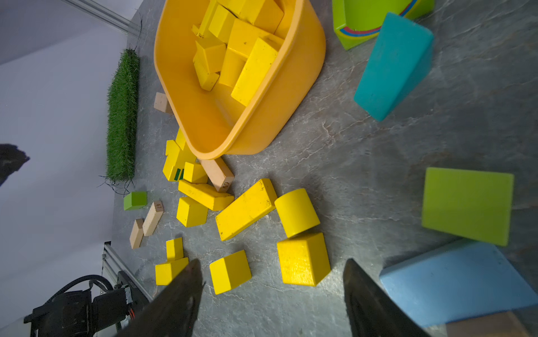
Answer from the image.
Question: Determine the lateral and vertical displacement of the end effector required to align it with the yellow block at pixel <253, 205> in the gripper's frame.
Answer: It's 1.9 centimeters left and 3.7 centimeters down.

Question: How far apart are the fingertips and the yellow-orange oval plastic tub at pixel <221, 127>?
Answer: 17.8 centimeters in a straight line.

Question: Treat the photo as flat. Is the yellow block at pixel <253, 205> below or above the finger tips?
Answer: The yellow block at pixel <253, 205> appears above the finger tips in the photo.

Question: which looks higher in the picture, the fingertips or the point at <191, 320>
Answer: In the picture, the fingertips appear higher than the point at <191, 320>.

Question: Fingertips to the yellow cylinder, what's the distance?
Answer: My estimate: 6.3 centimeters.

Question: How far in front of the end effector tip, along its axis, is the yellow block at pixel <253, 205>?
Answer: Looks like 9.6 centimeters.

